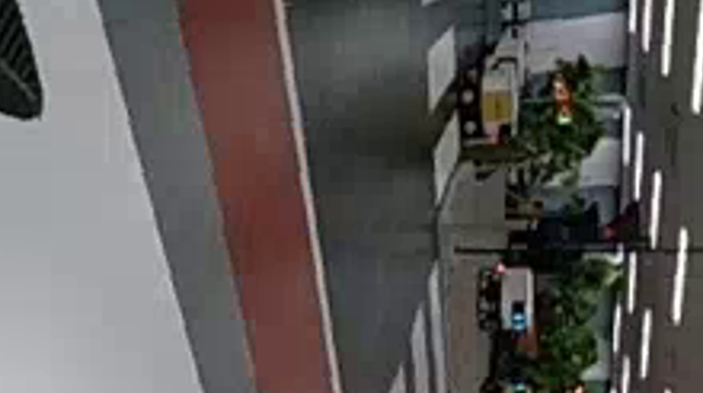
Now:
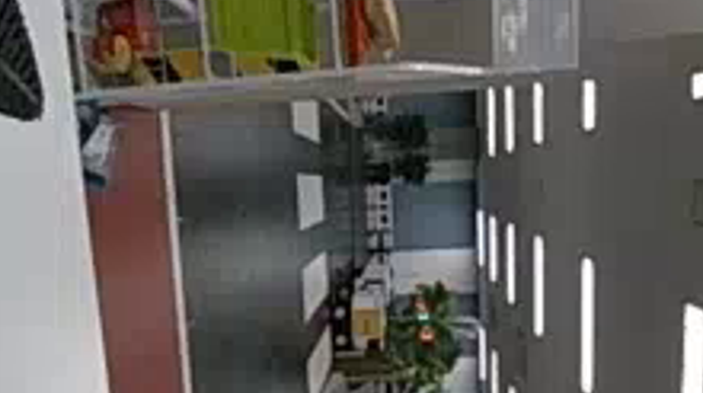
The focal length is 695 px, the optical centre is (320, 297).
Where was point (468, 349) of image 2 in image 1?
[611, 131]
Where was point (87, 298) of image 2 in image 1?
[116, 133]
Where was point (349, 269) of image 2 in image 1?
[480, 47]
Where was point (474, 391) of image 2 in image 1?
[615, 176]
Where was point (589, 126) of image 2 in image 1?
out of view
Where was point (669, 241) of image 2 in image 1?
out of view
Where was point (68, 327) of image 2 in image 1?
[92, 173]
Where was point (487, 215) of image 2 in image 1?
out of view
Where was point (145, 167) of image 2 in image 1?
out of view
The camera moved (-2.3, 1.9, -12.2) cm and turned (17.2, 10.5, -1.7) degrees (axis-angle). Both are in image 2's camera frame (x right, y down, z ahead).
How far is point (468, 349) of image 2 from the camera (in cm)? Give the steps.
Same point in image 1: (611, 131)
Lens distortion: small
Corrected for the turn = (611, 131) rotated by (-17.2, -10.5, 1.7) degrees = (466, 353)
Shift in y = 353 - 349 = 4 px, too small to triangulate
Depth: about 779.2 cm
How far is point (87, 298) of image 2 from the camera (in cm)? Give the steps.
Same point in image 1: (116, 133)
Lens distortion: small
Corrected for the turn = (116, 133) rotated by (-17.2, -10.5, 1.7) degrees = (-23, 333)
Shift in x = -23 - 87 = -110 px
Pixels from centre = -23 - 320 = -343 px
Depth = (focal length * move right - pixels from centre * move ahead) / shift = (695 * (-2.3) - (-343) * (-12.2)) / (-110) = (-1598.5 - 4184.6) / (-110) = -5783.1 / (-110) = 52.6 cm
